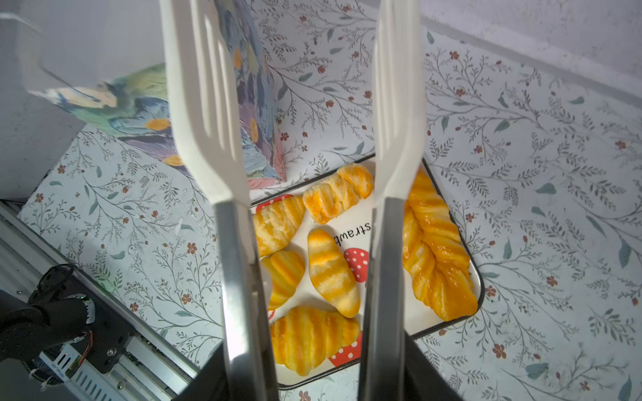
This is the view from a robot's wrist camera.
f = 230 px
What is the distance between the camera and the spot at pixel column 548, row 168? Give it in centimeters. Roughly 37.1 centimeters from the viewpoint.
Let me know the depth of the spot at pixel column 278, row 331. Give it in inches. Depth: 12.5 inches.
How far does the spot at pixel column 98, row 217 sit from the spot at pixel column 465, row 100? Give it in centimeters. approx 71.4 centimeters
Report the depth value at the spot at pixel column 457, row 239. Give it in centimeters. Maybe 32.5 centimeters.
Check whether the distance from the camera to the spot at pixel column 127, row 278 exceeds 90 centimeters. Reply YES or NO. NO.
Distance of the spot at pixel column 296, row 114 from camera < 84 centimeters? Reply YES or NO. YES.
